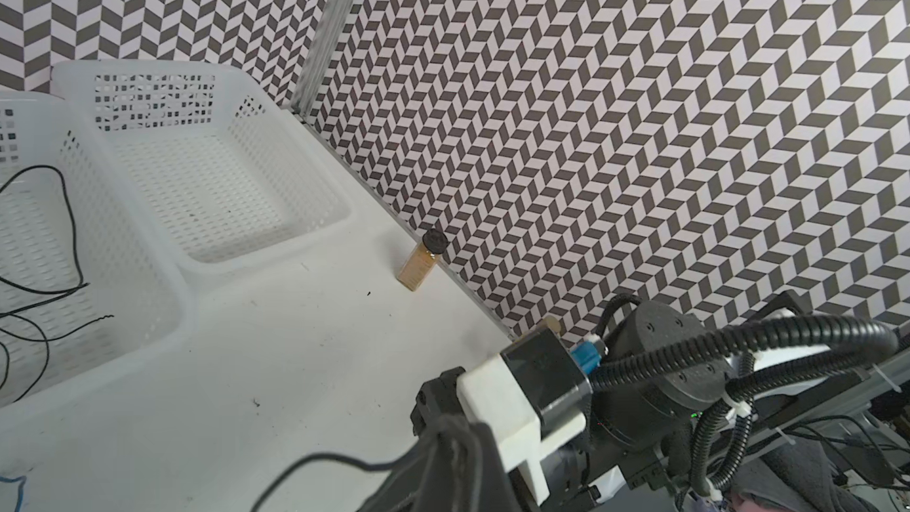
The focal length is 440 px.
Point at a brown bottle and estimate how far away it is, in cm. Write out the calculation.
Position in the image: (417, 266)
Edge pixels: (405, 287), (441, 232)
Apparent size = √((441 - 405)² + (287 - 232)²) = 66 px
True size ≈ 11.2 cm
Distance = focal length × true size / apparent size = 440 × 11.2 / 66 = 74.7 cm
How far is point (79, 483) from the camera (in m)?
0.40
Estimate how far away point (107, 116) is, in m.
0.63
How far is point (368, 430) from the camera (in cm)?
56.1
